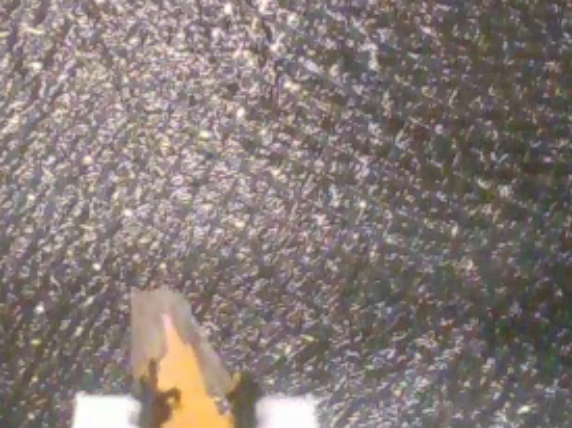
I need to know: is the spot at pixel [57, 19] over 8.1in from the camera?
Yes

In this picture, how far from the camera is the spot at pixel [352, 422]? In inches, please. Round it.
Approximately 14in

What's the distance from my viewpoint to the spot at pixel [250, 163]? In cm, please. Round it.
Approximately 38cm

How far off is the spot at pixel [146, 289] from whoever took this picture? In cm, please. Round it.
Approximately 37cm

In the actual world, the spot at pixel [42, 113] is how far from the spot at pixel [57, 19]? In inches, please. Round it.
Approximately 1in

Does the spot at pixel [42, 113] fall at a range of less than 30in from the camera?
Yes

